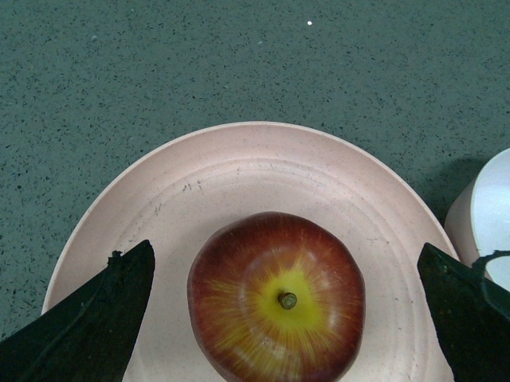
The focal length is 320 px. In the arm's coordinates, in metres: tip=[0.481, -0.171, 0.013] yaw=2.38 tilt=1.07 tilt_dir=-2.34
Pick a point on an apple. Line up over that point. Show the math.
Apple: pixel (276, 286)
Where the gripper would land: (279, 275)
Offset right in the image ~ -0.002 m
Offset up in the image ~ -0.004 m
Image right, in the arm's axes = (cos(yaw), sin(yaw)) = (cos(2.38), sin(2.38)) = (-0.724, 0.690)
Image up, in the arm's axes = (-sin(yaw), cos(yaw)) = (-0.690, -0.724)
Move = offset right * image right + offset up * image up = -0.002 * (-0.724, 0.690) + (-0.004) * (-0.690, -0.724) = (0.004, 0.002) m
Target = tip + move = (0.481, -0.171) + (0.004, 0.002) = (0.485, -0.169) m
Distance to move = sqrt(0.004**2 + 0.002**2) = 0.004 m
Already lined up (within 0.02 m)? 0.004 < 0.02, so yes
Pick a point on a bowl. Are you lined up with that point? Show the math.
Bowl: pixel (484, 210)
Where the gripper would land: (279, 275)
Offset right in the image ~ 0.147 m
Offset up in the image ~ 0.065 m
Image right, in the arm's axes = (cos(yaw), sin(yaw)) = (cos(2.38), sin(2.38)) = (-0.724, 0.690)
Image up, in the arm's axes = (-sin(yaw), cos(yaw)) = (-0.690, -0.724)
Move = offset right * image right + offset up * image up = 0.147 * (-0.724, 0.690) + 0.065 * (-0.690, -0.724) = (-0.151, 0.054) m
Target = tip + move = (0.481, -0.171) + (-0.151, 0.054) = (0.330, -0.117) m
Distance to move = sqrt((-0.151)**2 + 0.054**2) = 0.160 m
Lined up (within 0.02 m)? 0.160 >= 0.02, so no
